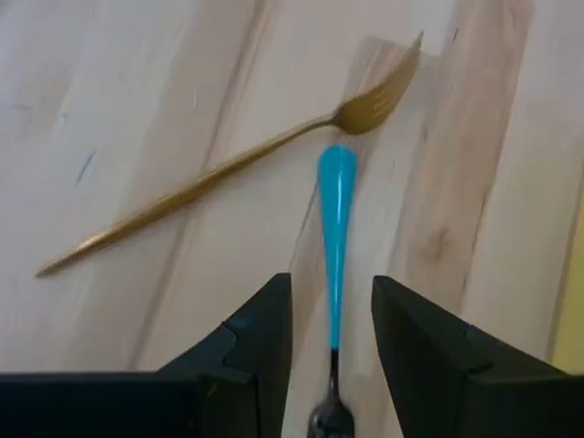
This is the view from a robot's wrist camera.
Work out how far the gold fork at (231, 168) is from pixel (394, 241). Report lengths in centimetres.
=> 8.8 cm
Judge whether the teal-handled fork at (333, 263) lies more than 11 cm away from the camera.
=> yes
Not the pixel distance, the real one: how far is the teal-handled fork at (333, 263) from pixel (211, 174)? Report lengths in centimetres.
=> 7.3 cm
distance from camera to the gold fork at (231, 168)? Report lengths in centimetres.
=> 19.4 cm
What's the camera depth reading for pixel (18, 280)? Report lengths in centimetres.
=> 18.5 cm
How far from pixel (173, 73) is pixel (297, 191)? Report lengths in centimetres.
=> 8.8 cm
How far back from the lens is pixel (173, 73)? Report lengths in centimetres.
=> 20.1 cm
